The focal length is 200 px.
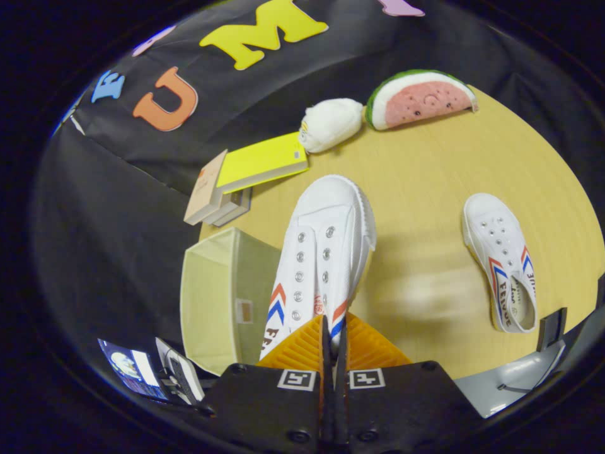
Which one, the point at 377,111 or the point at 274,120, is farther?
the point at 274,120

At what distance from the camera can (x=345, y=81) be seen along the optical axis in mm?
492

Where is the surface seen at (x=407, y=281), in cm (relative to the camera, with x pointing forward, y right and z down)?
(27.5, 16.1, 9.8)

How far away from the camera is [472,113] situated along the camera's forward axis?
0.971 feet

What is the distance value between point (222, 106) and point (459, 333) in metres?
0.96

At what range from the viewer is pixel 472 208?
21.9 centimetres

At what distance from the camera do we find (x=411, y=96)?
1.017ft

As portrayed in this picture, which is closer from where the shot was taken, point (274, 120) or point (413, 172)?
point (413, 172)

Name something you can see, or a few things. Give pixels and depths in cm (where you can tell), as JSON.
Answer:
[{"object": "desk", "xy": [430, 189], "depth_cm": 31.4}, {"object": "white plush toy", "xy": [330, 124], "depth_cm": 43.1}, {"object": "open storage box", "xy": [222, 296], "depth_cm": 41.2}, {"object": "white canvas shoe", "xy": [319, 252]}, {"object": "watermelon-slice plush", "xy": [420, 99], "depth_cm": 30.6}]

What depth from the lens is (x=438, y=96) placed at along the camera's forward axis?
0.28 m

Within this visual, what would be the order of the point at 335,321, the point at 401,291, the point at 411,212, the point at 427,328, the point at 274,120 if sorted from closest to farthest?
the point at 335,321 < the point at 427,328 < the point at 401,291 < the point at 411,212 < the point at 274,120

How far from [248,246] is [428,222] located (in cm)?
29.8

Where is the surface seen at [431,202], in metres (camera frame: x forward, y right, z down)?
(0.303, 0.224, -0.053)

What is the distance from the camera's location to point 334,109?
419mm

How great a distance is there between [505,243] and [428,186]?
0.634 ft

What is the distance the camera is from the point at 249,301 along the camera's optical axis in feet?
0.89

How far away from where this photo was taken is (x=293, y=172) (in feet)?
1.76

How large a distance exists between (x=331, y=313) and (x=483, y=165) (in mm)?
405
